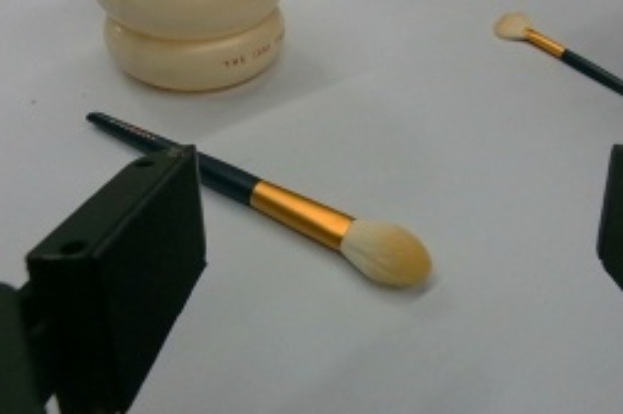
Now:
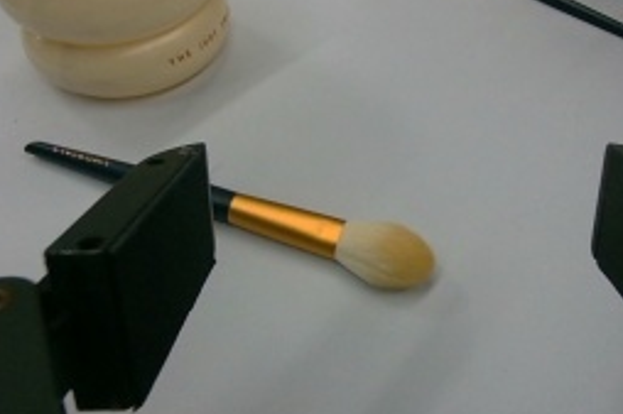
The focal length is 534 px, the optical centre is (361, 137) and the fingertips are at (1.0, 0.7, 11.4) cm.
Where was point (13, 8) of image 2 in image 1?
out of view
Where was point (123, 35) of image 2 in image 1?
[189, 32]
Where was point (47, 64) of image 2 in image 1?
[121, 51]
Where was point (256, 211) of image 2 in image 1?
[276, 198]
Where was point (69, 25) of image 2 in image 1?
[146, 17]
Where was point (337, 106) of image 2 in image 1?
[366, 125]
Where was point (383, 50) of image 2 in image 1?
[418, 86]
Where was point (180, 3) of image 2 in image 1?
[243, 14]
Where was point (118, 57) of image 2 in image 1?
[181, 53]
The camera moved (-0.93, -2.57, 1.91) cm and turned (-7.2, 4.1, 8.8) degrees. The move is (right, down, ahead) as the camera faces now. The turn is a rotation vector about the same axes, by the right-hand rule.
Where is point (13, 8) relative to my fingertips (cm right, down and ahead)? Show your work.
Same point in image 1: out of view, so can't triangulate
Depth: about 23.0 cm
Right of the camera = (x - centre x) * depth / focal length = (13 - 361) * 23.0 / 534 = -15.0 cm
Down from the camera = (y - centre y) * depth / focal length = (8 - 137) * 23.0 / 534 = -5.6 cm
Offset = (right, down, depth) - fingertips = (-15.0, -5.6, 23.0) - (1.0, 0.7, 11.4) = (-16.0, -6.3, 11.6) cm
Between the fingers? no
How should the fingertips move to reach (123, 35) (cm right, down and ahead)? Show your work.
Same point in image 1: (189, 32)
Lens distortion: small
Corrected for the turn = (189, 32) rotated by (7.2, -4.1, -8.8) degrees = (119, -11)
Shift in y = -11 - 35 = -46 px
Pixels from centre = -11 - 137 = -148 px
Depth = (focal length * move down - pixels from centre * move ahead) / shift = (534 * (-2.57) - (-148) * 1.91) / (-46) = (-1372.38 - (-282.68)) / (-46) = -1089.7 / (-46) = 23.7 cm
Right of the camera = (x - centre x) * depth / focal length = (123 - 361) * 23.7 / 534 = -10.6 cm
Down from the camera = (y - centre y) * depth / focal length = (35 - 137) * 23.7 / 534 = -4.5 cm
Offset = (right, down, depth) - fingertips = (-10.6, -4.5, 23.7) - (1.0, 0.7, 11.4) = (-11.6, -5.2, 12.3) cm
Between the fingers? no
